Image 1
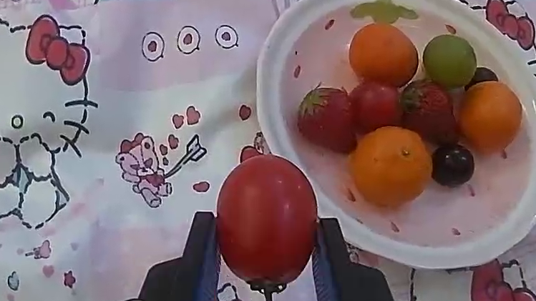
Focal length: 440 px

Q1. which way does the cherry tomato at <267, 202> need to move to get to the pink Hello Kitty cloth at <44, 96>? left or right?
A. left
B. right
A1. A. left

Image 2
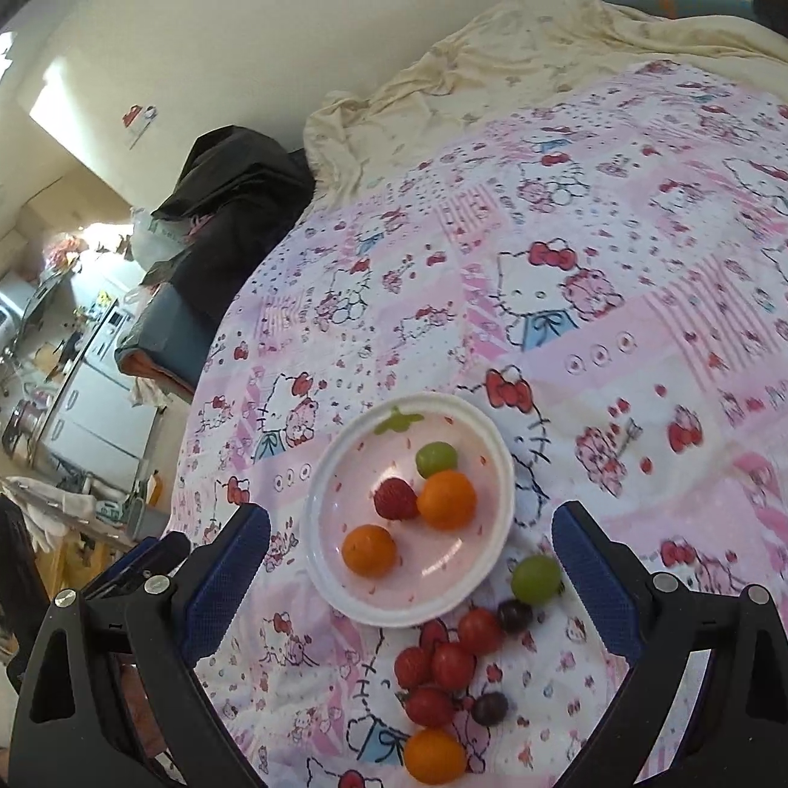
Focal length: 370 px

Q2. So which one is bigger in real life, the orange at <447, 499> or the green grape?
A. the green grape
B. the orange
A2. B. the orange

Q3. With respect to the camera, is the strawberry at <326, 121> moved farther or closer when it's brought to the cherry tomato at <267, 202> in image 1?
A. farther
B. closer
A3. B. closer

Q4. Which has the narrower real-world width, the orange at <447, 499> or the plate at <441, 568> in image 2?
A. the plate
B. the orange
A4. B. the orange

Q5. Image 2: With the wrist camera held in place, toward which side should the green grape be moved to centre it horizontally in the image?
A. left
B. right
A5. A. left

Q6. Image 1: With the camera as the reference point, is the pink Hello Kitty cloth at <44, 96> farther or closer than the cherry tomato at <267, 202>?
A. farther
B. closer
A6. A. farther

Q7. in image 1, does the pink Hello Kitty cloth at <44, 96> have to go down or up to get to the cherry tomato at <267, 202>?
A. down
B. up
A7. A. down

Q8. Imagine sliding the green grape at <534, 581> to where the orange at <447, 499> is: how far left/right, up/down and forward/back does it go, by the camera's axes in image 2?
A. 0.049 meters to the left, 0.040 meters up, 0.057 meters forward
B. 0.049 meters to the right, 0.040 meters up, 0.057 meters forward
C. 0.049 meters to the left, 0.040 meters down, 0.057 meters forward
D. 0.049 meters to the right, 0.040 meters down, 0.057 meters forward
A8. A. 0.049 meters to the left, 0.040 meters up, 0.057 meters forward

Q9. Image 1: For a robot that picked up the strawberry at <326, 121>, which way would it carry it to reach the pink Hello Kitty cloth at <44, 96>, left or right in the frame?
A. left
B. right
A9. A. left

